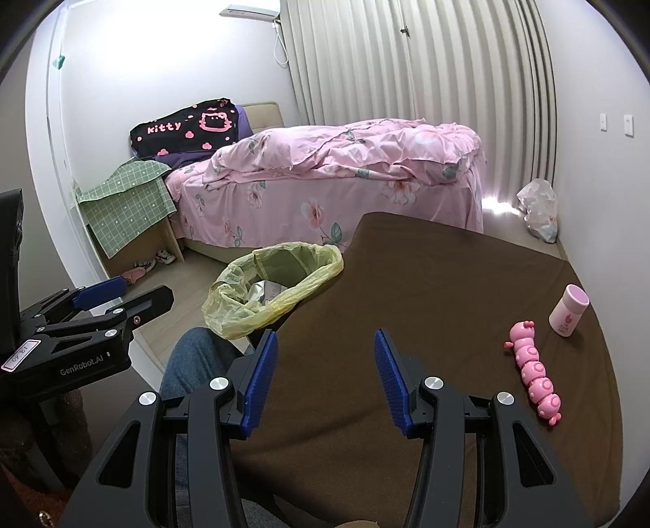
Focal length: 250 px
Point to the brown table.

<447, 305>

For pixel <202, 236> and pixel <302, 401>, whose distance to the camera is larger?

pixel <202, 236>

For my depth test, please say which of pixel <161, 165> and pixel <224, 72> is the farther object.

pixel <224, 72>

